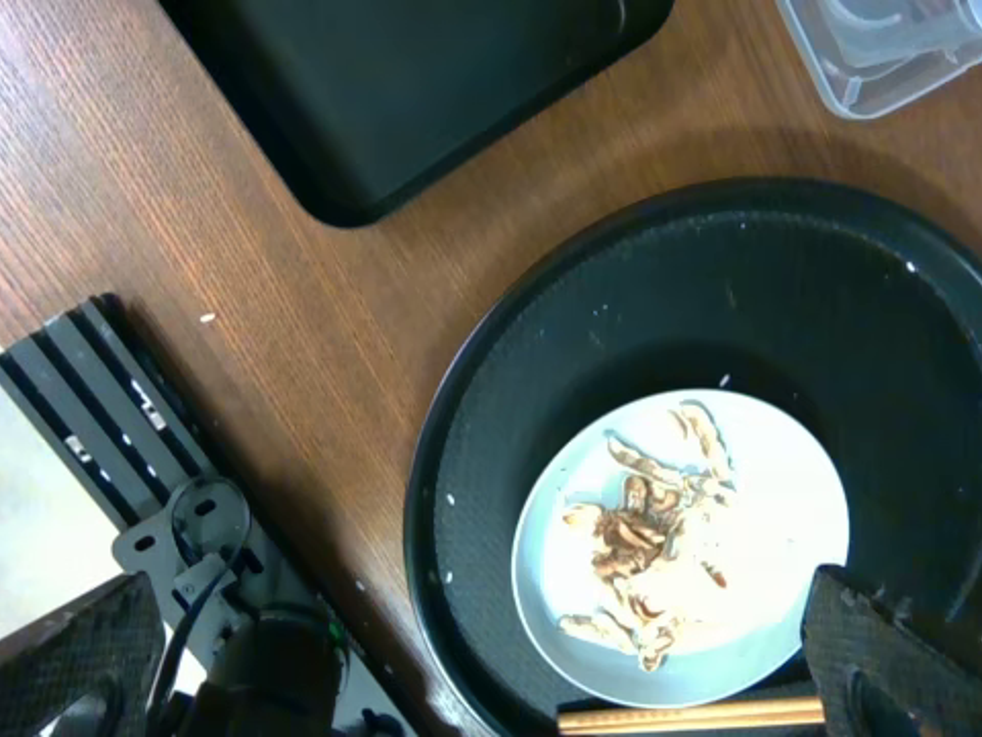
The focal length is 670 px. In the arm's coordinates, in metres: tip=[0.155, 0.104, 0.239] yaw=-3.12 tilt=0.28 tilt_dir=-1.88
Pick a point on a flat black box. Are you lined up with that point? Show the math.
Flat black box: at (416, 82)
Going straight down, the gripper lands at: (442, 340)
Offset right in the image ~ -0.011 m
Offset up in the image ~ 0.124 m
Image right, in the arm's axes = (cos(yaw), sin(yaw)) = (cos(-3.12), sin(-3.12)) = (-1.000, -0.022)
Image up, in the arm's axes = (-sin(yaw), cos(yaw)) = (0.022, -1.000)
Move = offset right * image right + offset up * image up = -0.011 * (-1.000, -0.022) + 0.124 * (0.022, -1.000) = (0.014, -0.124) m
Goal = tip + move = (0.155, 0.104) + (0.014, -0.124) = (0.169, -0.020) m
Length of the move = sqrt(0.014**2 + (-0.124)**2) = 0.125 m
Lined up (within 0.02 m)? 0.125 >= 0.02, so no
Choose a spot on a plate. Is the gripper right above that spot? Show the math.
Plate: at (682, 551)
Going straight down, the gripper lands at: (442, 340)
Offset right in the image ~ 0.133 m
Offset up in the image ~ -0.118 m
Image right, in the arm's axes = (cos(yaw), sin(yaw)) = (cos(-3.12), sin(-3.12)) = (-1.000, -0.022)
Image up, in the arm's axes = (-sin(yaw), cos(yaw)) = (0.022, -1.000)
Move = offset right * image right + offset up * image up = 0.133 * (-1.000, -0.022) + (-0.118) * (0.022, -1.000) = (-0.136, 0.115) m
Goal = tip + move = (0.155, 0.104) + (-0.136, 0.115) = (0.019, 0.219) m
Length of the move = sqrt((-0.136)**2 + 0.115**2) = 0.178 m
Lined up (within 0.02 m)? 0.178 >= 0.02, so no
